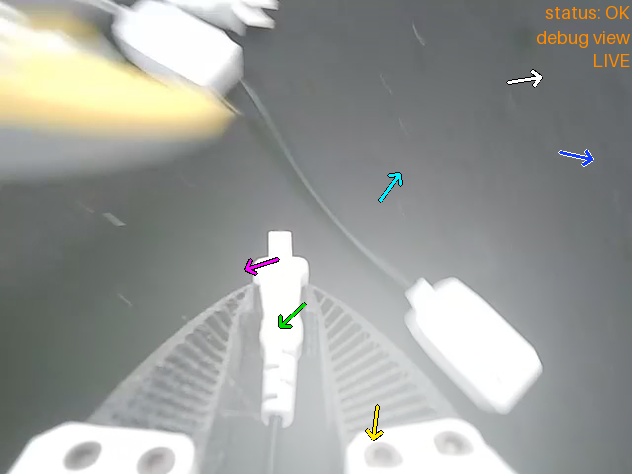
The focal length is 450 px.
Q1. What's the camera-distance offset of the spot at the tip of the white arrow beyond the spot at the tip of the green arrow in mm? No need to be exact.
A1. roughly 128 millimetres

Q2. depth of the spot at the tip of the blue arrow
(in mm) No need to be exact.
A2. roughly 237 millimetres

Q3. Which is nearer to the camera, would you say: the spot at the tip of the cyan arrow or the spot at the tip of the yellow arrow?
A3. the spot at the tip of the yellow arrow

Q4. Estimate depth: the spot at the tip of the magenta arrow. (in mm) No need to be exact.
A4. roughly 203 millimetres

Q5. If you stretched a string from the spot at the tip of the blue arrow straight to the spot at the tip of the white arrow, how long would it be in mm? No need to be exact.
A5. roughly 52 millimetres

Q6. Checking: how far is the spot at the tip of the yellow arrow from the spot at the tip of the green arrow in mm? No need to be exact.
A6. roughly 47 millimetres

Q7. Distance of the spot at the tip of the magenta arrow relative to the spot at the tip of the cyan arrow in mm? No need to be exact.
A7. roughly 88 millimetres

